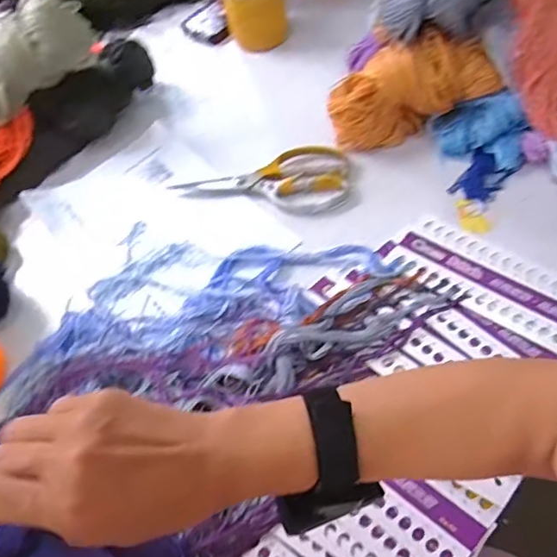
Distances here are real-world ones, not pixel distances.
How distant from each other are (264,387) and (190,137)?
0.394m

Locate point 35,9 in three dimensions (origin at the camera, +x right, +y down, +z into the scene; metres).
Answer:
(-0.271, -0.295, 0.678)

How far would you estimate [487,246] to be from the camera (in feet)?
1.885

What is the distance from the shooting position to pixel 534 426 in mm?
290

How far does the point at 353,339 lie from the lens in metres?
0.520

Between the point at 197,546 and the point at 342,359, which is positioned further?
the point at 342,359

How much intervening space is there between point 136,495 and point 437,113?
55.1cm

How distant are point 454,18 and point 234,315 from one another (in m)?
0.385

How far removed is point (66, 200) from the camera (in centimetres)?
72.6

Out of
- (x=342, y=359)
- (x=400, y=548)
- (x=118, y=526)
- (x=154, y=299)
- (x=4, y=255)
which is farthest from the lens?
(x=4, y=255)

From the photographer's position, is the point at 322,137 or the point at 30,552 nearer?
the point at 30,552

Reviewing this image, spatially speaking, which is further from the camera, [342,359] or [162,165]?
[162,165]

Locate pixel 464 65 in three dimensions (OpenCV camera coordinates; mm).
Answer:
(209, -229, 627)

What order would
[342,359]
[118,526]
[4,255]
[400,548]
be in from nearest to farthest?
[118,526], [400,548], [342,359], [4,255]

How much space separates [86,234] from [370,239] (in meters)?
0.353

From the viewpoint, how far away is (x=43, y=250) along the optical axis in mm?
713

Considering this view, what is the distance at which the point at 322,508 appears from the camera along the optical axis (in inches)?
12.79

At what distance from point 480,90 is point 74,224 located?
508 mm

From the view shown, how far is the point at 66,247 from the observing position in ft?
2.312

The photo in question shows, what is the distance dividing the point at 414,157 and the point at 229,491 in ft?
1.621

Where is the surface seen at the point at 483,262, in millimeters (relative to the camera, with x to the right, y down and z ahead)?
(216, -13, 562)

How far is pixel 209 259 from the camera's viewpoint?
63.3 cm

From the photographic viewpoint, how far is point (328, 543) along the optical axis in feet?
1.389
